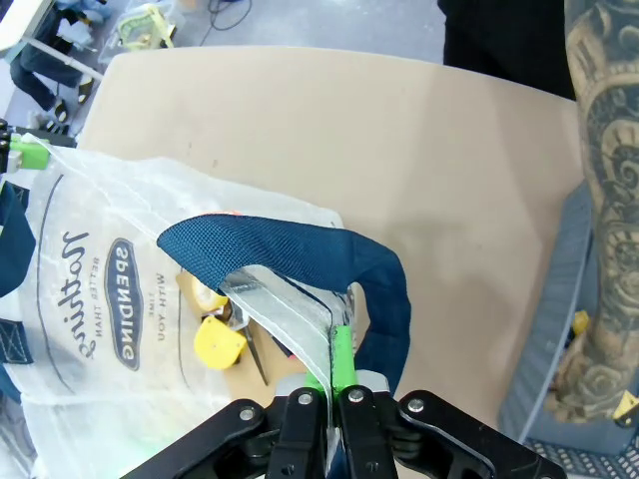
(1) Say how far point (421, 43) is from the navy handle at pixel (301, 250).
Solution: Just about 142.4 cm.
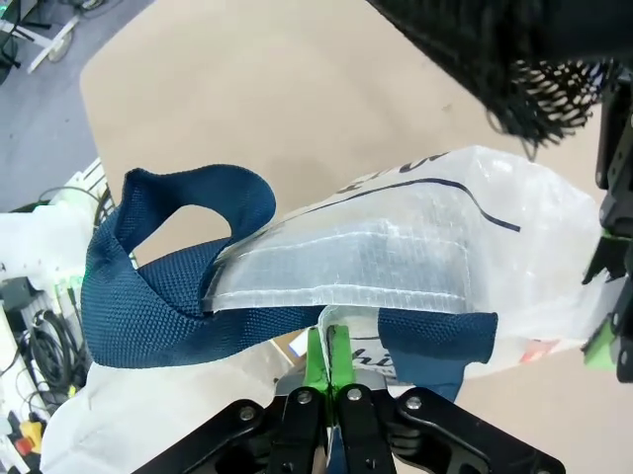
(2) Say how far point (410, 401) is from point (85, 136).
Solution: Just about 190.4 cm.
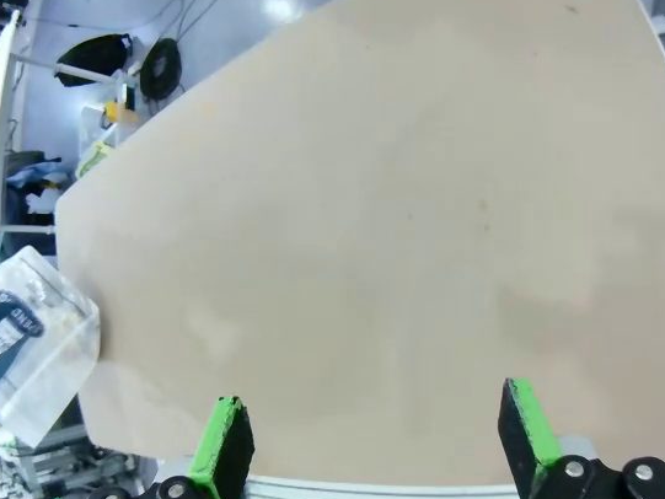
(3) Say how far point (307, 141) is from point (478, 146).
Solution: Just about 20.1 cm.
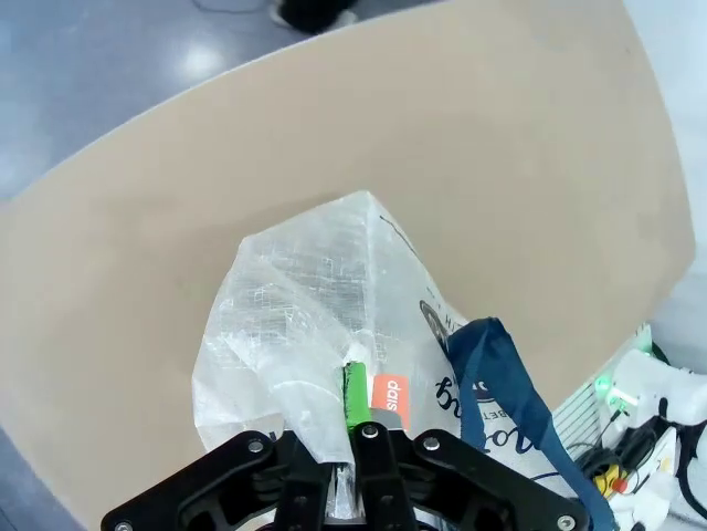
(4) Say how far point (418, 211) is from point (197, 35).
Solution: Just about 104.9 cm.
